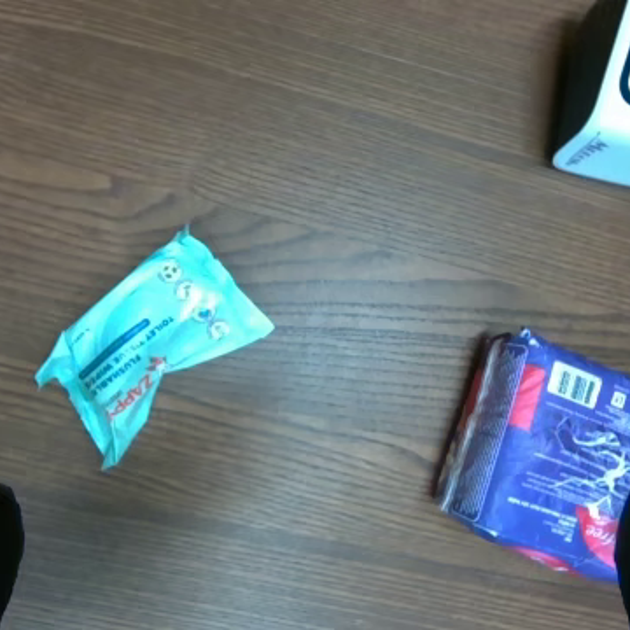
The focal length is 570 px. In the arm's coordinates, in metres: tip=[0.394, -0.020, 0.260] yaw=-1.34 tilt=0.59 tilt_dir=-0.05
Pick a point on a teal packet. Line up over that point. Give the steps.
Teal packet: pixel (175, 315)
Where the gripper would land: (227, 412)
Offset right in the image: about -0.032 m
Offset up in the image: about 0.057 m
Image right, in the arm's axes = (cos(yaw), sin(yaw)) = (cos(-1.34), sin(-1.34)) = (0.229, -0.973)
Image up, in the arm's axes = (-sin(yaw), cos(yaw)) = (0.973, 0.229)
Move = offset right * image right + offset up * image up = -0.032 * (0.229, -0.973) + 0.057 * (0.973, 0.229) = (0.048, 0.044) m
New position = tip + move = (0.394, -0.020) + (0.048, 0.044) = (0.442, 0.024) m
Distance to move = sqrt(0.048^2 + 0.044^2) = 0.065 m
Lined up before the move (within 0.02 m)? 0.065 >= 0.02, so no
